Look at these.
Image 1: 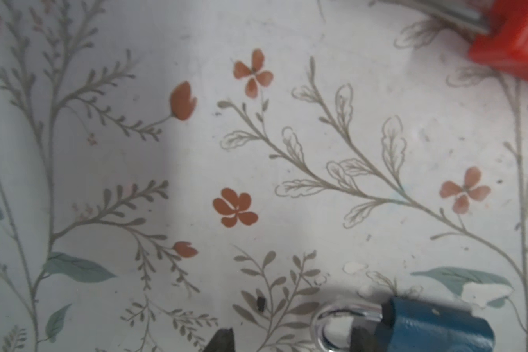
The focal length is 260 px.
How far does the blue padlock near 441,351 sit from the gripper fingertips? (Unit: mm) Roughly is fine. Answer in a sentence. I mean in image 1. The blue padlock near 441,351 is 54 millimeters away.
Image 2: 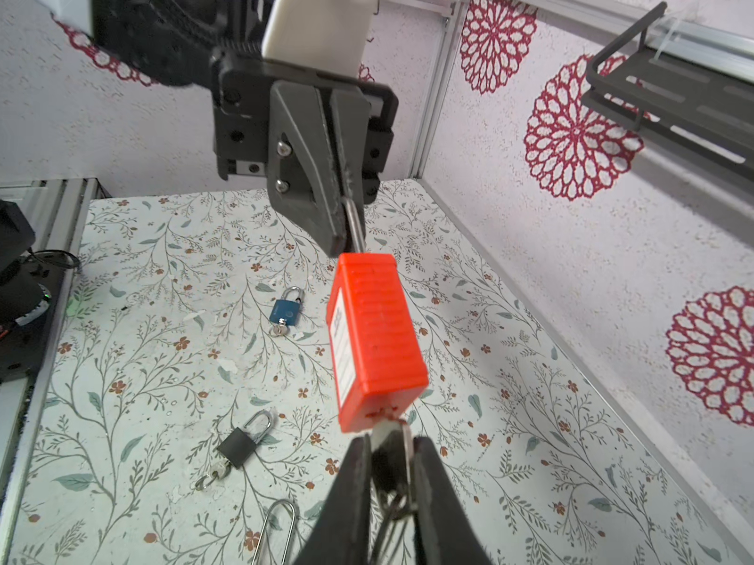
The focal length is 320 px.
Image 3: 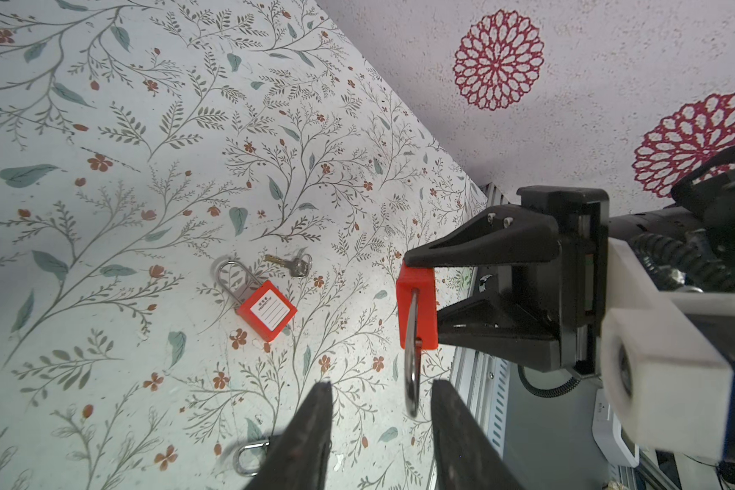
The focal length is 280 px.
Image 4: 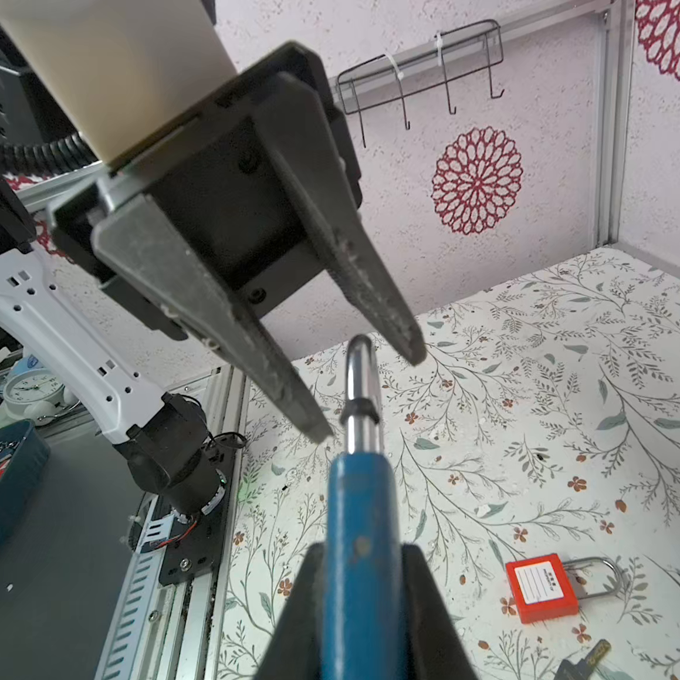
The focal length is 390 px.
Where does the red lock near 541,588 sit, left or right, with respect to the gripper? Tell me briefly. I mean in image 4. Right, I think.
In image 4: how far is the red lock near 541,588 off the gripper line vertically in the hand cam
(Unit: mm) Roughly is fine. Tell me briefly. 224 millimeters down in the wrist view.
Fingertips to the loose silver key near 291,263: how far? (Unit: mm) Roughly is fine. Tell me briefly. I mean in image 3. 268 millimeters in a straight line.
